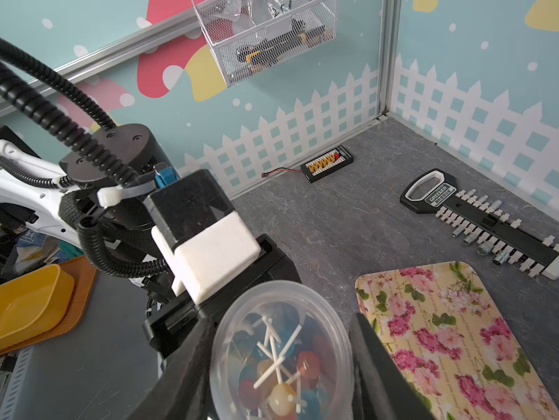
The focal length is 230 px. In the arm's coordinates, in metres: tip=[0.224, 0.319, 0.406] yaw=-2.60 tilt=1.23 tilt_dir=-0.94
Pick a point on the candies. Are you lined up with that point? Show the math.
Candies: pixel (307, 364)
Where the gripper would land, going straight down: (333, 414)
Error right in the image ≈ 0.012 m, ignoring height (the point only appears left of the landing spot because of the viewpoint)
Error up in the image ≈ -0.009 m, ignoring height (the point only appears above the landing spot because of the viewpoint)
Image right, in the arm's axes = (cos(yaw), sin(yaw)) = (cos(-2.60), sin(-2.60)) = (-0.857, -0.516)
Image up, in the arm's axes = (-sin(yaw), cos(yaw)) = (0.516, -0.857)
Move = error right × image right + error up × image up = 0.012 × (-0.857, -0.516) + (-0.009) × (0.516, -0.857) = (-0.015, 0.002) m
New position = tip + move = (0.224, 0.319) + (-0.015, 0.002) = (0.209, 0.321) m
Length of the move = √((-0.015)² + 0.002²) = 0.015 m
Lined up (within 0.02 m)? 0.015 < 0.02, so yes
